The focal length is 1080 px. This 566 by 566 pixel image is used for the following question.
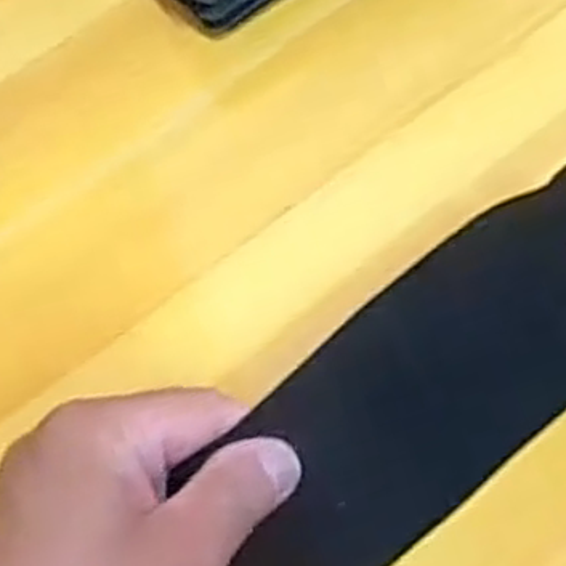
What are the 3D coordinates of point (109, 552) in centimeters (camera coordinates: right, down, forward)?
(-4.8, 7.5, 31.6)

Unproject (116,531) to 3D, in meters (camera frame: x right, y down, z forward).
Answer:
(-0.047, 0.069, 0.318)

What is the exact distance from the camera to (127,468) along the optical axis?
326mm

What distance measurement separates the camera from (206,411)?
1.166 ft

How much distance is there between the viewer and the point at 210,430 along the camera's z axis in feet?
1.17

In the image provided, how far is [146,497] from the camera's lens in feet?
1.08

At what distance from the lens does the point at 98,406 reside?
0.33 m

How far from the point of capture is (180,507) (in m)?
0.34

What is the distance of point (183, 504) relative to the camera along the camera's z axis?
336 mm

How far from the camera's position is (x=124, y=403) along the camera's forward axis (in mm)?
337

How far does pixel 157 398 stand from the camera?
0.34 metres

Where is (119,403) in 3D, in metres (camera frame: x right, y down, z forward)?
(-0.049, 0.036, 0.336)
